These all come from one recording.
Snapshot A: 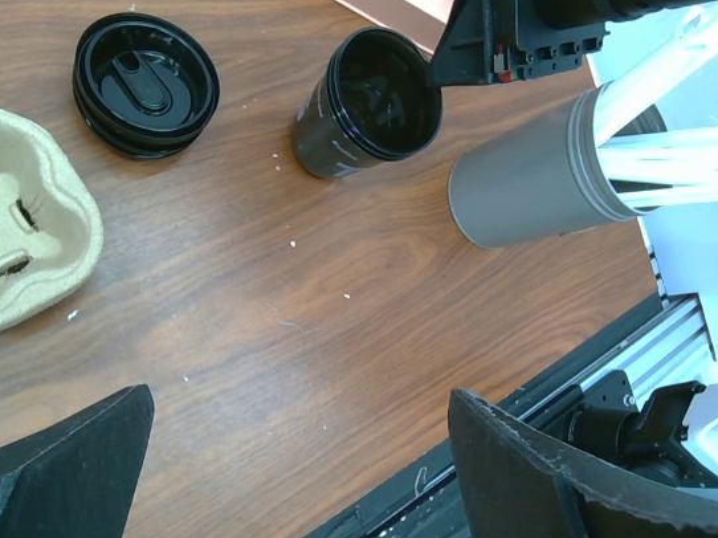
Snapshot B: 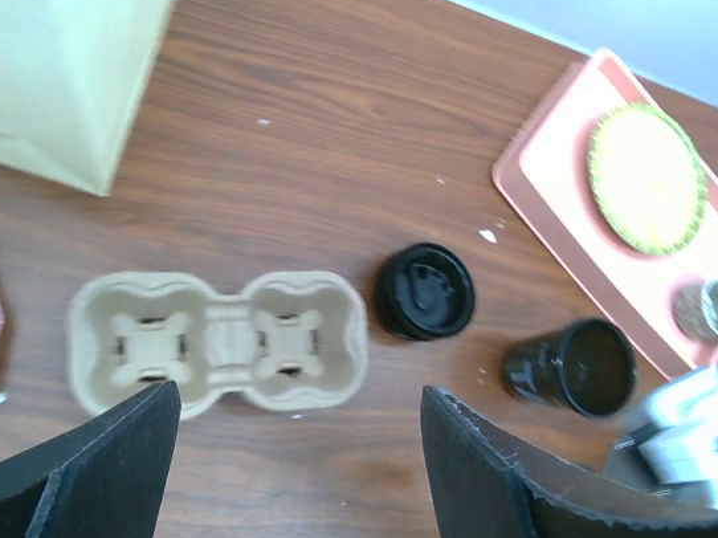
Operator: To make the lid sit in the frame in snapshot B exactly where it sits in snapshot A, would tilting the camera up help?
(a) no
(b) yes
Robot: a
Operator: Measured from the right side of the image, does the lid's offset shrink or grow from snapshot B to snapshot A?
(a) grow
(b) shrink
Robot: a
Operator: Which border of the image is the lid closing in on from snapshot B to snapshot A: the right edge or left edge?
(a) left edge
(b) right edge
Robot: a
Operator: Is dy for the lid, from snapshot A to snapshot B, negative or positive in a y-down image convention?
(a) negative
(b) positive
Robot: b
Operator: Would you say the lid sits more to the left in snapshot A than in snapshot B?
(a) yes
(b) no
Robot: a
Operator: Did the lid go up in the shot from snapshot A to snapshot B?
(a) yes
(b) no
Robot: b
